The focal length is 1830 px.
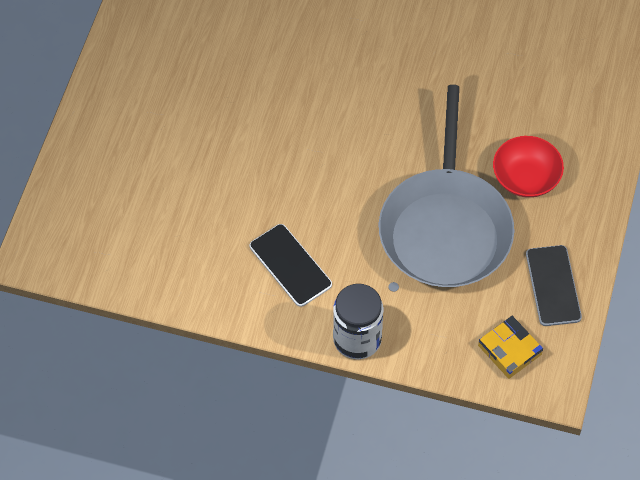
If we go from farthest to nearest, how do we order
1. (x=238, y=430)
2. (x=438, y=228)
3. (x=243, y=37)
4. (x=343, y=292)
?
(x=238, y=430) → (x=243, y=37) → (x=438, y=228) → (x=343, y=292)

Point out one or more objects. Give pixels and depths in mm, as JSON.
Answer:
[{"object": "box", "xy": [510, 347], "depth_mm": 3137}, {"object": "jar", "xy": [357, 321], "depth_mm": 3041}]

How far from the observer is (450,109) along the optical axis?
332.8 centimetres

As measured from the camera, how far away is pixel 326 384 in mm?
4168

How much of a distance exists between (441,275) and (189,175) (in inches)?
19.64

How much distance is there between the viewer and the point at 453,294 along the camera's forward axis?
10.555ft

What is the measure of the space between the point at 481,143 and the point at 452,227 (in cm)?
19.0

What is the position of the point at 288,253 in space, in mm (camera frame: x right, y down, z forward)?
(-56, 24, 3249)

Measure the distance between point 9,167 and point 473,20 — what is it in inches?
56.52

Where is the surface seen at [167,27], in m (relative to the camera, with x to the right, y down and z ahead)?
(-0.292, -0.407, 3.499)

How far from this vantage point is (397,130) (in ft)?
11.103

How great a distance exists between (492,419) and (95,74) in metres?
1.277

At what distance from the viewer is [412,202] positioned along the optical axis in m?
3.303

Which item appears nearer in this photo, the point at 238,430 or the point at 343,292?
the point at 343,292

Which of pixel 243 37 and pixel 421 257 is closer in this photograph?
pixel 421 257

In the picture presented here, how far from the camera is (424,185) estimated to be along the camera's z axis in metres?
3.298

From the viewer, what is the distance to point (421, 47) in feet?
11.401

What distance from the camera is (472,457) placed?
408.0cm
